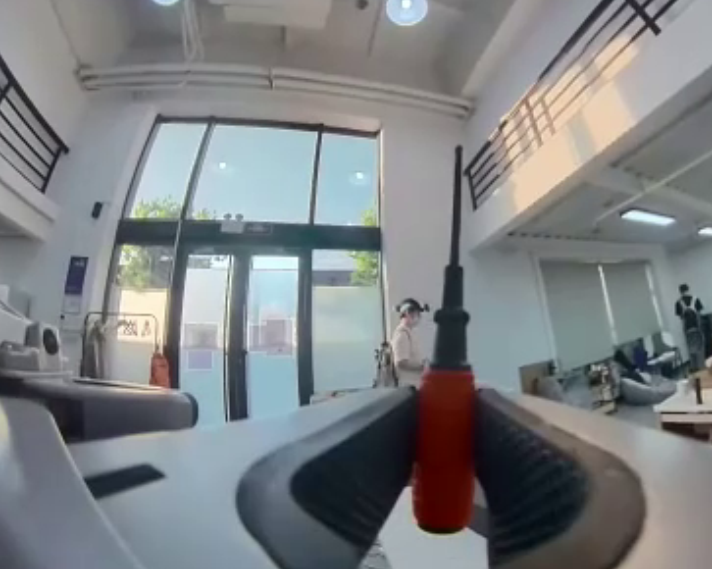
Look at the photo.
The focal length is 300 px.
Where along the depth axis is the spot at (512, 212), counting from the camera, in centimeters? 275.4 cm
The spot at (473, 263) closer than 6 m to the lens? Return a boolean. true
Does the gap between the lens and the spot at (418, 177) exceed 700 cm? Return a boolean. false
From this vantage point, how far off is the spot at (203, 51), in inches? 154.2 in
